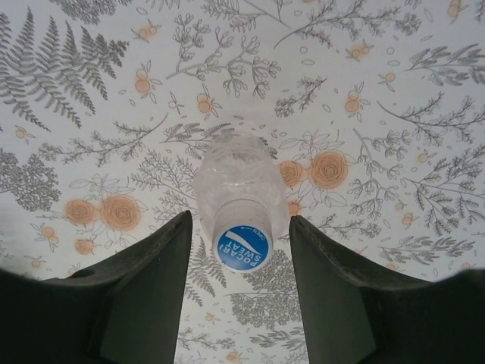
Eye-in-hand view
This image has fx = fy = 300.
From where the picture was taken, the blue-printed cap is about 14 centimeters away.
